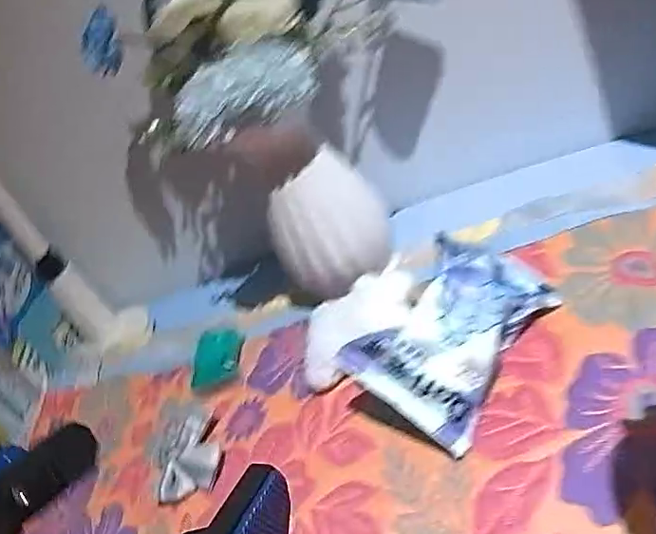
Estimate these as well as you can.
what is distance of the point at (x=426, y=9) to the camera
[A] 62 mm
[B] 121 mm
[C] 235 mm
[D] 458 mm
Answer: [D] 458 mm
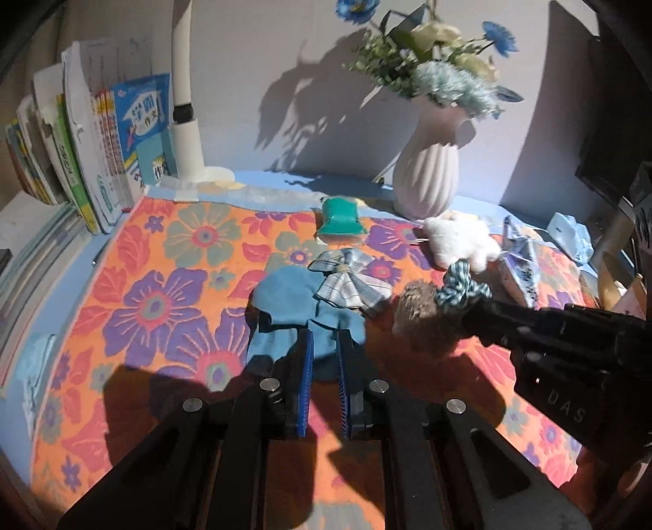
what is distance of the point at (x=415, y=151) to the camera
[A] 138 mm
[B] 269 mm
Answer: [B] 269 mm
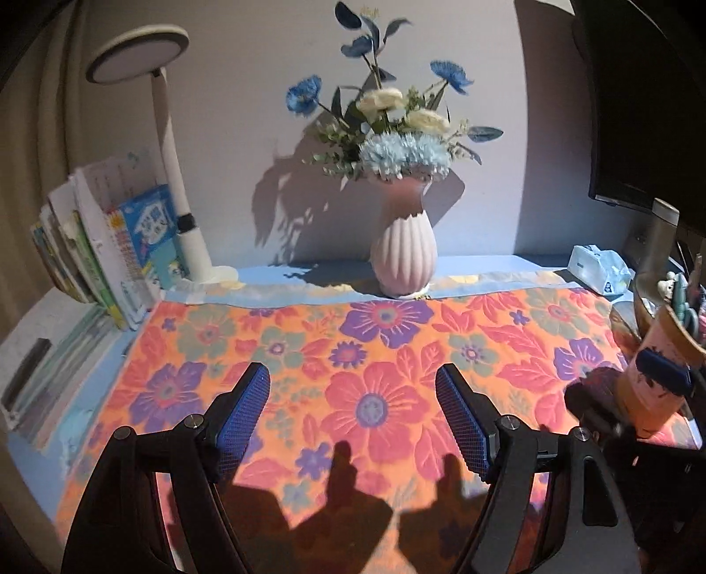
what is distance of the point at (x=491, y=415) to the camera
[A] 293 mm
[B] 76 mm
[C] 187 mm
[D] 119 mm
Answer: [B] 76 mm
